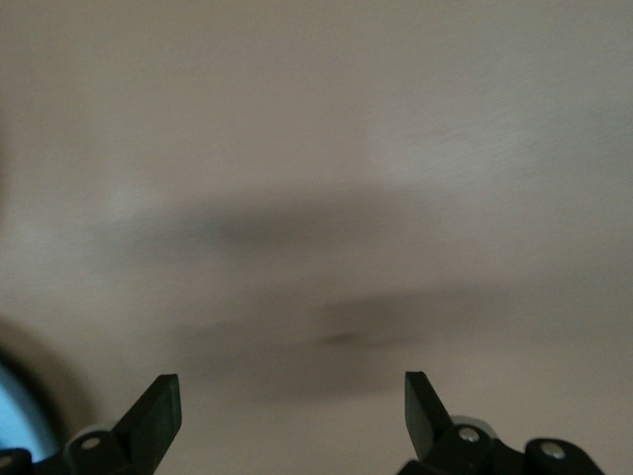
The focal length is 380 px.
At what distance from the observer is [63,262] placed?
22.6cm

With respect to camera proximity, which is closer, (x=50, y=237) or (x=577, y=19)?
(x=577, y=19)

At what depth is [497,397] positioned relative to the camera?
0.20m

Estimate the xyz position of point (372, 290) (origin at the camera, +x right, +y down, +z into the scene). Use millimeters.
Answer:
(28, 27, 202)

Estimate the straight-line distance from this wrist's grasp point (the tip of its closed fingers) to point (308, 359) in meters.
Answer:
0.05

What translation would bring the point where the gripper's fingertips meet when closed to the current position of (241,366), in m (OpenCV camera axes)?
(-0.033, 0.013, 0.054)

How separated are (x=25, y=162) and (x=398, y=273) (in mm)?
223

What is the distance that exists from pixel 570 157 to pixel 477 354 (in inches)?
4.21

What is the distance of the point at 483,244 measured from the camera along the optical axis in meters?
0.19

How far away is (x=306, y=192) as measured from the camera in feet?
0.66

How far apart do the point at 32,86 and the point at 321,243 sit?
0.615ft

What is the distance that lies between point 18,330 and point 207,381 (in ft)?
0.42

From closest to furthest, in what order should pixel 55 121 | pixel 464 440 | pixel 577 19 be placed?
1. pixel 464 440
2. pixel 577 19
3. pixel 55 121

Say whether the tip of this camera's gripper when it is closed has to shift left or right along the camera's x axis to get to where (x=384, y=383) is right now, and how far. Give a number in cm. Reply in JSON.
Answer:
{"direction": "right", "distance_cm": 4.6}

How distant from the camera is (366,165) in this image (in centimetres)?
19.4

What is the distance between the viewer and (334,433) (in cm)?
21.5

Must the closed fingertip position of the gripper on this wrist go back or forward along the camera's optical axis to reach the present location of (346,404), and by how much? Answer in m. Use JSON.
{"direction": "forward", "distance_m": 0.048}

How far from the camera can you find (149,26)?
201 mm

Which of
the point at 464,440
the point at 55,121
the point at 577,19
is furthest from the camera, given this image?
the point at 55,121

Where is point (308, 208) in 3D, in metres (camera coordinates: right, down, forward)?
(-0.006, -0.016, 0.201)

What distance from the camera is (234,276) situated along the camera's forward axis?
212 millimetres

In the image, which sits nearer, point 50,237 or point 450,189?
point 450,189

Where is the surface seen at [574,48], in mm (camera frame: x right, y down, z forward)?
(117, -87, 174)

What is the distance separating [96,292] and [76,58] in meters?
0.13

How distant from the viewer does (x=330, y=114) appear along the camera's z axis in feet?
0.64

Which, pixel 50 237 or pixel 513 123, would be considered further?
pixel 50 237

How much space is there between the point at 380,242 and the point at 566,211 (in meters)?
0.09
